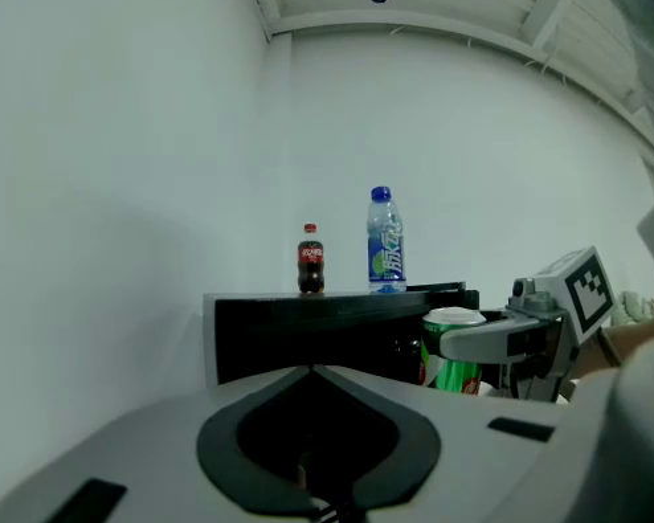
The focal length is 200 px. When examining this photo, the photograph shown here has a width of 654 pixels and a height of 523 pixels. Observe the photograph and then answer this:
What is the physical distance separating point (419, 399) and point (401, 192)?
2.695 feet

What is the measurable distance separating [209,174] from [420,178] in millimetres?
787

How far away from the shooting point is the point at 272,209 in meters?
0.74

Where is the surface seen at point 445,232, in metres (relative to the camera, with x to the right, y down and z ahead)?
(0.471, -0.114, 0.744)

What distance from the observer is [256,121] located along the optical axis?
800mm

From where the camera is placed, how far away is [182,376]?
1.198ft

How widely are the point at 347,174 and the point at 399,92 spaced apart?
584 mm

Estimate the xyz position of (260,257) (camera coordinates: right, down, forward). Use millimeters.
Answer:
(-250, -15, 722)

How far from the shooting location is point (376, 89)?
2.743ft

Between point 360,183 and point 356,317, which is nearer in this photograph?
point 356,317

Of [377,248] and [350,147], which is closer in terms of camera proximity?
[377,248]

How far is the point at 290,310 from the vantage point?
165 millimetres

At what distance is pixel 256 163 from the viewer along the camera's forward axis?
0.77 m

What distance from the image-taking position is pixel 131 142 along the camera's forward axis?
241mm

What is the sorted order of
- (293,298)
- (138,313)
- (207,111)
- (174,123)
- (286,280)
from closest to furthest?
(293,298) < (138,313) < (174,123) < (207,111) < (286,280)

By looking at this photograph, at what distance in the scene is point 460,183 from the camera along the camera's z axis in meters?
0.76

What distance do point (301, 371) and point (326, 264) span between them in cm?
65.8
